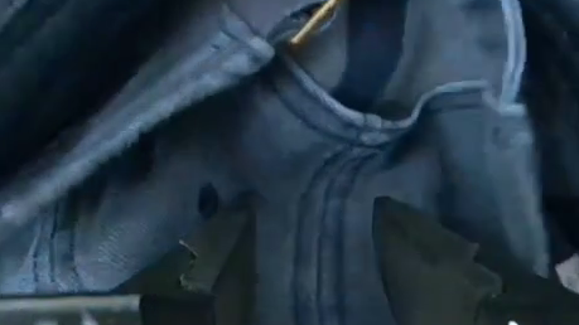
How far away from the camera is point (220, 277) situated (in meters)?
0.064

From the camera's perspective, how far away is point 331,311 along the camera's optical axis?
11.2 cm

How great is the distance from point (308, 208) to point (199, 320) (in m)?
0.062

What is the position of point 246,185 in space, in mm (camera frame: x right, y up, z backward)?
(-12, -6, -112)

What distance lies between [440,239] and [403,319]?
22 mm

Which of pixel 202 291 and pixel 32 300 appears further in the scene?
pixel 202 291

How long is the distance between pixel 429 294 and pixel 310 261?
4.0cm

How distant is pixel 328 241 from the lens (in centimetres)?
11.3

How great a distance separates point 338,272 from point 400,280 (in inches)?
0.98

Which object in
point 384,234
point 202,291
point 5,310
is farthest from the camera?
point 384,234

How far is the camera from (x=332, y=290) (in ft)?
0.367

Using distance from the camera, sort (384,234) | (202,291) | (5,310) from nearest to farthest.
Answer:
(5,310) → (202,291) → (384,234)

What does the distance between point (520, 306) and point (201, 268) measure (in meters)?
0.047

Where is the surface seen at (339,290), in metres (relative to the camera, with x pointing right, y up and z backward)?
(0.014, -0.034, -0.112)

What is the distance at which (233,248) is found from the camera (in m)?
0.074

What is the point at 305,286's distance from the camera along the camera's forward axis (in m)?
0.111

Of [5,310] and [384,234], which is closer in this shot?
[5,310]

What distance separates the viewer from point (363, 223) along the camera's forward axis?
0.375 feet

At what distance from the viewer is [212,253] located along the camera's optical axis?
0.071 meters

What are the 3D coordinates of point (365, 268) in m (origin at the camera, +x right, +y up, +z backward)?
(0.020, -0.029, -0.113)

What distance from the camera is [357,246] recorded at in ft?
0.371

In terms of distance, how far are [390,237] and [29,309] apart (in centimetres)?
7.5

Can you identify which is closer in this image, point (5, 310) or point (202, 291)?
point (5, 310)
